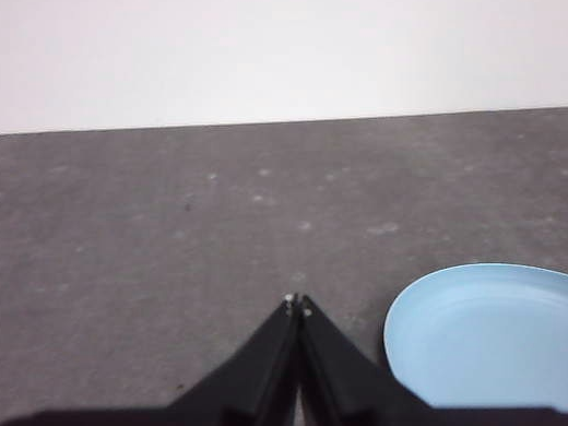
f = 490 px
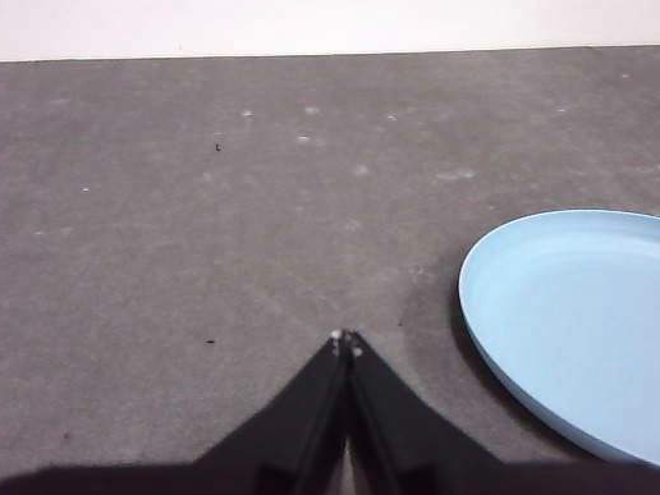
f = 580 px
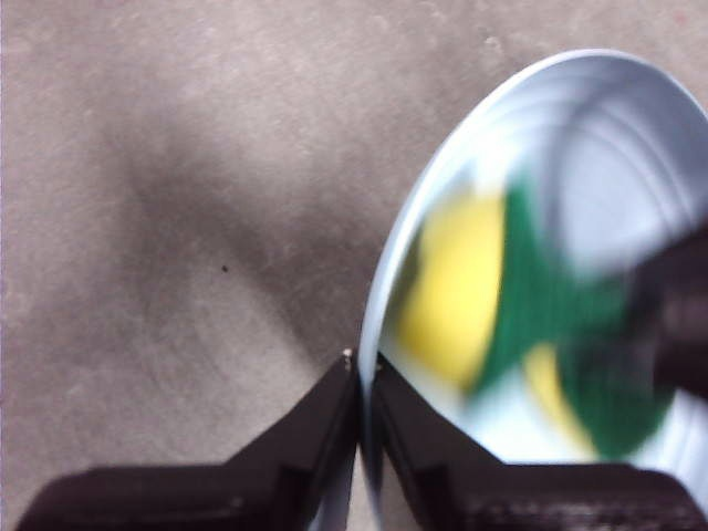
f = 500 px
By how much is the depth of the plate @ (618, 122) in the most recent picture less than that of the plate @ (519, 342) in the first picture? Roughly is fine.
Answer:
17 centimeters
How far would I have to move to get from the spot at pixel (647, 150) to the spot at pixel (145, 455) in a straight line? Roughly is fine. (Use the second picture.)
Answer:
49 centimeters
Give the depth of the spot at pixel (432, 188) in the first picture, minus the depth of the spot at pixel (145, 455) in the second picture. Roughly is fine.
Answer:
34 centimeters
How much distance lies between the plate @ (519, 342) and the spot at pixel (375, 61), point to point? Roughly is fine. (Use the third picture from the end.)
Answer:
56 centimeters
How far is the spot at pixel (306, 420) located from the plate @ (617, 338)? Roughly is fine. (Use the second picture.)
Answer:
27 centimeters
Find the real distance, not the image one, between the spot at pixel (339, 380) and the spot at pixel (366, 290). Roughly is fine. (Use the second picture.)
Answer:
23 centimeters
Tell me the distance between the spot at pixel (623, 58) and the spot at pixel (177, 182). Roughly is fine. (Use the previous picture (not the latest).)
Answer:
65 centimeters
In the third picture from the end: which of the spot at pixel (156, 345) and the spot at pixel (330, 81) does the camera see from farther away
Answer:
The spot at pixel (330, 81)
